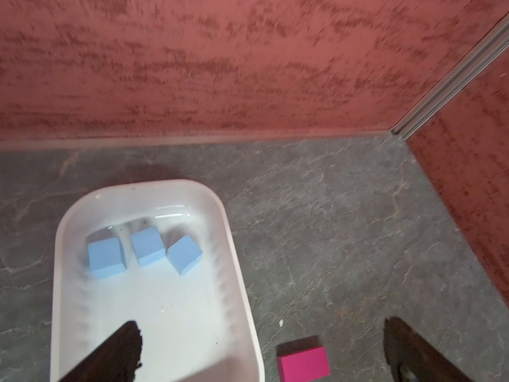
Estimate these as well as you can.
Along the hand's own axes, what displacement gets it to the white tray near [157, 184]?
4.8 in to the left, then 1.4 in down, then 7.8 in forward.
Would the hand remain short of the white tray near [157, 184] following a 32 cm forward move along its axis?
No.
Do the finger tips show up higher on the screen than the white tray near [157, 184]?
No.
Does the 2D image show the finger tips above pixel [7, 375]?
Yes.
